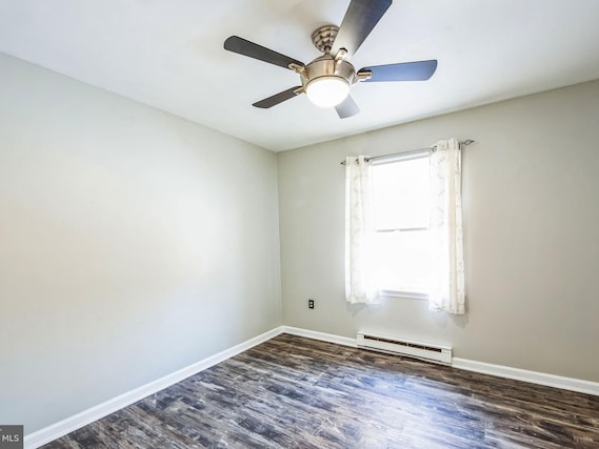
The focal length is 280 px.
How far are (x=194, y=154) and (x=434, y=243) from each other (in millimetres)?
2707

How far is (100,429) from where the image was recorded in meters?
2.01

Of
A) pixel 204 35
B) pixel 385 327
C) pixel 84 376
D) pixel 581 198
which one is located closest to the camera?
pixel 204 35

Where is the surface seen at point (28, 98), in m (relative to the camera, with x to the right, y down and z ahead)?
(-1.89, -0.88, 1.89)

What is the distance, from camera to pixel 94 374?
2142 millimetres

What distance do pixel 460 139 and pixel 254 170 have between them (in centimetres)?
242

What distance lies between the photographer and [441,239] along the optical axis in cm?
298

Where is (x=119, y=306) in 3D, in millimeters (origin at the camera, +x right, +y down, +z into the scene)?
(-1513, 688, 2316)

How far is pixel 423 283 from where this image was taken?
3.20m

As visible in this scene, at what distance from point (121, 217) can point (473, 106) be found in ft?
11.4

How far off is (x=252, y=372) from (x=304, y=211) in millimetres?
2072

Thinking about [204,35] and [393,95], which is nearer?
[204,35]

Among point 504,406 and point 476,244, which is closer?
point 504,406

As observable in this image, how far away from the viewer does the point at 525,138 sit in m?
2.71

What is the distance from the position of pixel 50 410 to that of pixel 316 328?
9.06ft

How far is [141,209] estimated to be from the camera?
2512 millimetres

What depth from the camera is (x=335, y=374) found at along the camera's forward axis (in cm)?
283

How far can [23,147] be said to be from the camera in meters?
1.86

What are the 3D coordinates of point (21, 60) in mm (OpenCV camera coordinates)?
(-1914, -1130, 1869)

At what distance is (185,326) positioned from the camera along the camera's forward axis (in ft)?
9.31

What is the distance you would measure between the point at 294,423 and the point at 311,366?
36.5 inches

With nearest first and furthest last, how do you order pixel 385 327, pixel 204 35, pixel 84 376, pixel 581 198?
pixel 204 35
pixel 84 376
pixel 581 198
pixel 385 327
